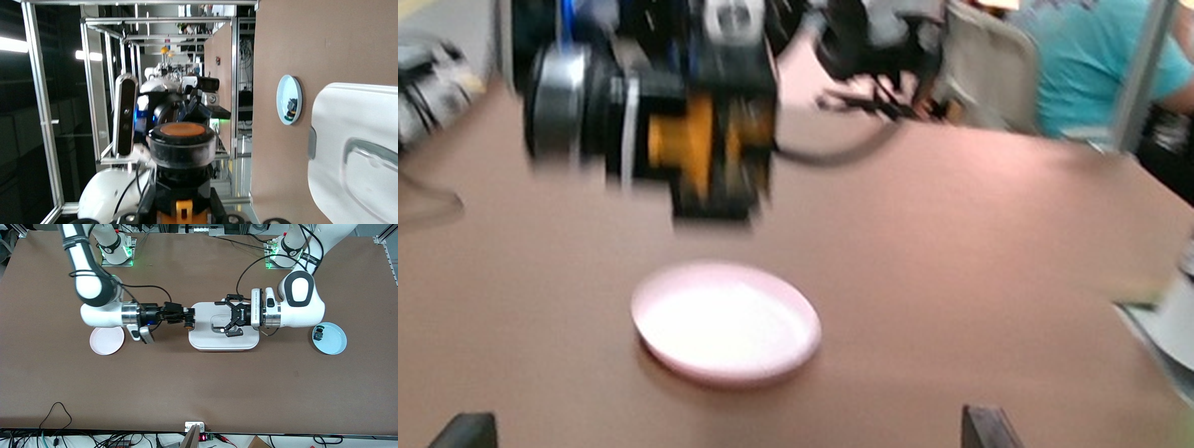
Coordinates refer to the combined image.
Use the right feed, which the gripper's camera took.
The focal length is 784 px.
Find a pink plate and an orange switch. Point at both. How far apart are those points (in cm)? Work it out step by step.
Pink plate: at (727, 323), depth ≈ 79.4 cm
Orange switch: at (663, 138), depth ≈ 34.7 cm
Offset across the image ≈ 19.4 cm
Depth offset = 79.4 - 34.7 = 44.7 cm
Straight-line distance = sqrt(offset across the image^2 + depth offset^2) = sqrt(19.4^2 + 44.7^2) = 48.7 cm
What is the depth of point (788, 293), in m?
0.854
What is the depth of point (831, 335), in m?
0.827
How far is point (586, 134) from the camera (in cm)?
35.4
